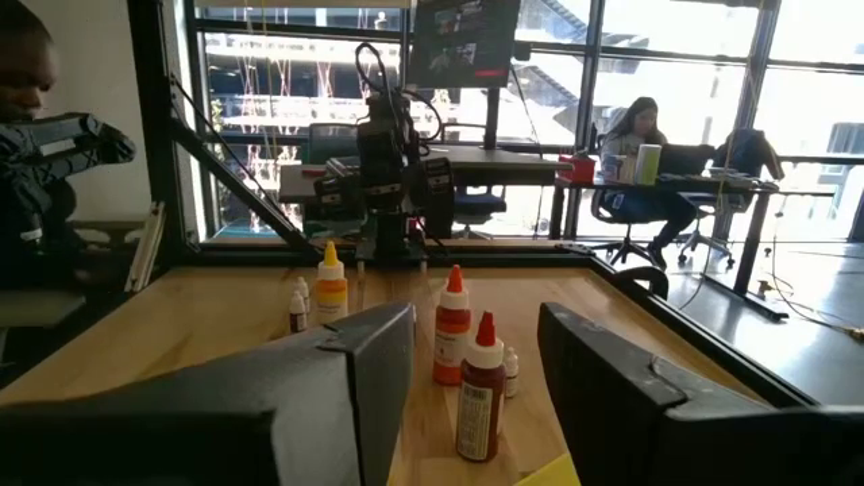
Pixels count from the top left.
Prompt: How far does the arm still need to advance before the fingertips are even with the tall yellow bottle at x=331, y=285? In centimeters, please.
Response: Close to 33.6 cm.

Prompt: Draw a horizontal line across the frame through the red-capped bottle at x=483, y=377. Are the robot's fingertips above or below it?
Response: The robot's fingertips appear above the red-capped bottle at x=483, y=377 in the frame.

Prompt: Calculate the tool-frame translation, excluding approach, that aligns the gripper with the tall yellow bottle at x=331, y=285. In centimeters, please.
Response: It's 13.0 cm left and 15.4 cm down in the gripper's frame.

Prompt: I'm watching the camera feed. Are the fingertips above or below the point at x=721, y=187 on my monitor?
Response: The fingertips appear below the point at x=721, y=187 in the camera image.

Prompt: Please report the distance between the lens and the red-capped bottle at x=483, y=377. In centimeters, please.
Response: About 31.9 cm from the camera.

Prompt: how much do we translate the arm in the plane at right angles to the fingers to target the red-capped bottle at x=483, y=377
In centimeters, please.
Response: Slide 2.1 cm right and 14.7 cm down.

